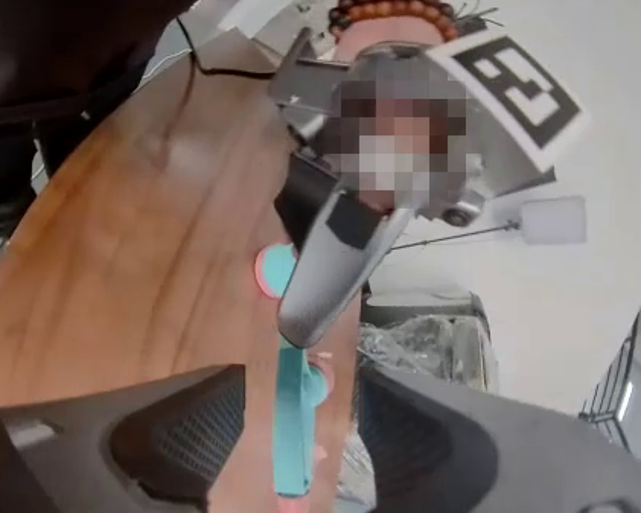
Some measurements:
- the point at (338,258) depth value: 4.0 in.
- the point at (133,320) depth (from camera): 7.1 in.
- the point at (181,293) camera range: 9.0 in.
